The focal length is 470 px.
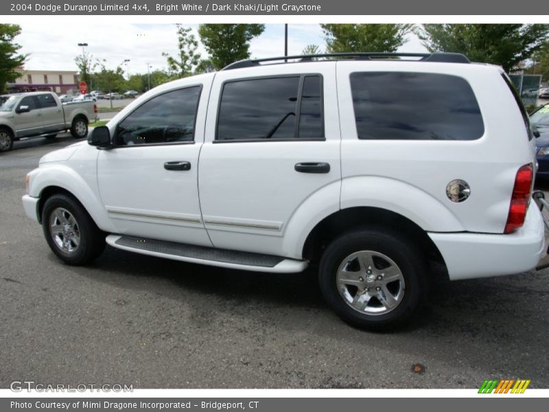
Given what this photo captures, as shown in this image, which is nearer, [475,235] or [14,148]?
[475,235]

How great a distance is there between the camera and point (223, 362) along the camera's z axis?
308 cm

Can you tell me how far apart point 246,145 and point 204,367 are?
64.6 inches

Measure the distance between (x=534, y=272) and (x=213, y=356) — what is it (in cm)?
324

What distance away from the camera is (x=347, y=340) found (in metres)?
3.32

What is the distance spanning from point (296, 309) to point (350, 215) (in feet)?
3.09

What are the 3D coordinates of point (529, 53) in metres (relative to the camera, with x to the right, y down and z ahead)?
(9.79, -5.84, 17.92)

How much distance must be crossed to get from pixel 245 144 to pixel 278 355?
1580 millimetres

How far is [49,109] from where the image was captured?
15844mm

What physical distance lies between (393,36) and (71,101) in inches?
583

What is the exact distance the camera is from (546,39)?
683 inches

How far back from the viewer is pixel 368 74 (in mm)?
3352

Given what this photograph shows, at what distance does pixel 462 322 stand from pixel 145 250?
2697mm

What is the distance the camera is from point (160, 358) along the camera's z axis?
10.3 ft

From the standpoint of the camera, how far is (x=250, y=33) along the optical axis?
25.4m

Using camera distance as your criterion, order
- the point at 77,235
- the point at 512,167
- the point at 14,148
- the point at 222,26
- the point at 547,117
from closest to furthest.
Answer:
the point at 512,167 → the point at 77,235 → the point at 547,117 → the point at 14,148 → the point at 222,26

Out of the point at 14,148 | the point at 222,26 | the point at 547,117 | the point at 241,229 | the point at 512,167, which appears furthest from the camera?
the point at 222,26

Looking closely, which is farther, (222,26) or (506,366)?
(222,26)

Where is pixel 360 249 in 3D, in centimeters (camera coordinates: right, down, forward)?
(61, 31, 331)

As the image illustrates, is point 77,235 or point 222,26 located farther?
point 222,26

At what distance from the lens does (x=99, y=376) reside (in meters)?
2.95

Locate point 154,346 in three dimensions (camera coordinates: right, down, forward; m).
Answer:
(-0.85, 0.99, 3.29)

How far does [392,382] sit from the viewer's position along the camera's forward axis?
286cm
